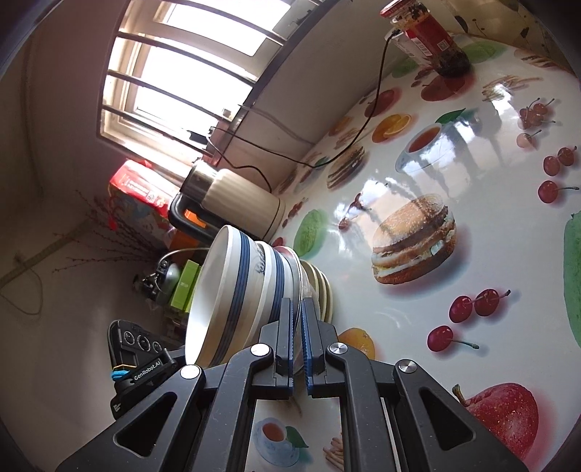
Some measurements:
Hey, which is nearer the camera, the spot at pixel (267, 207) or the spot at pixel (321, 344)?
The closer one is the spot at pixel (321, 344).
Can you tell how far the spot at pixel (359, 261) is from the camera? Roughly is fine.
Roughly 9 in.
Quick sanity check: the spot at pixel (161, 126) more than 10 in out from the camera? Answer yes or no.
Yes
